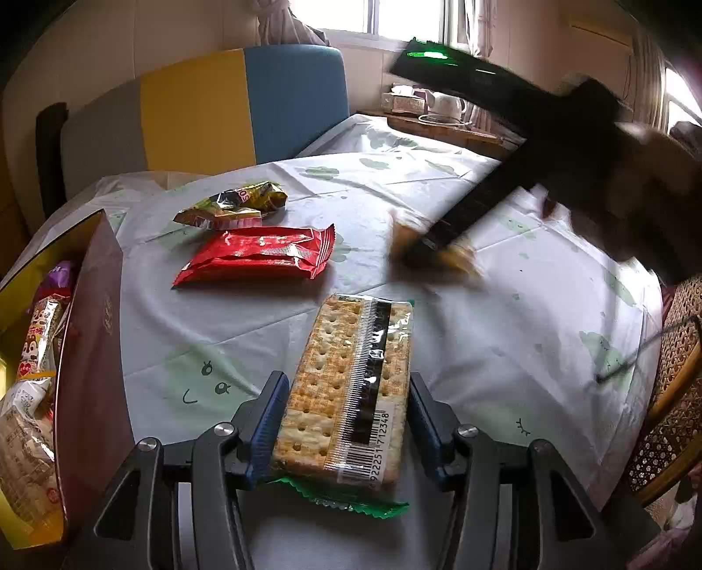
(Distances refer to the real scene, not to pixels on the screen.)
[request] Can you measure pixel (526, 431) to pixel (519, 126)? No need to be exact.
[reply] 14 centimeters or so.
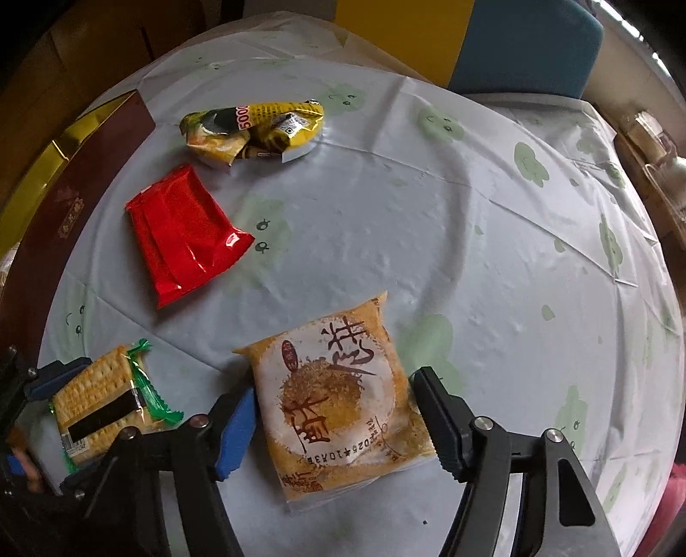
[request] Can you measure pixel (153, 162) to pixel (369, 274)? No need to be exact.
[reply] 20 centimeters or so.
